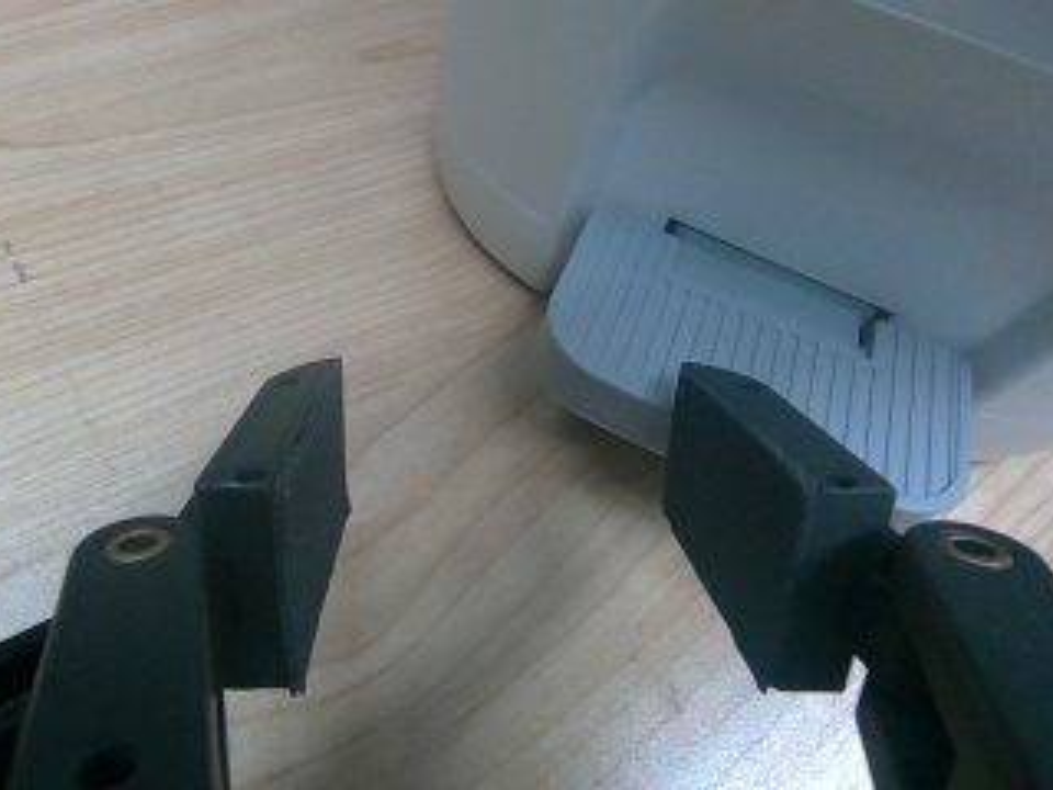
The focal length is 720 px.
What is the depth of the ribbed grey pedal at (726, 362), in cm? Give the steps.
True size ≈ 6.7 cm
Endpoints: (556, 289), (970, 467)
Size in pixels = √((970 − 556)² + (467 − 289)²) = 451 px
Distance from the camera = focal length × true size / size in pixels = 720 × 6.7 / 451 = 10.7 cm
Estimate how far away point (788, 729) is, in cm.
11.3
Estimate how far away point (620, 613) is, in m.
0.119
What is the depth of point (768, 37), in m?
0.090
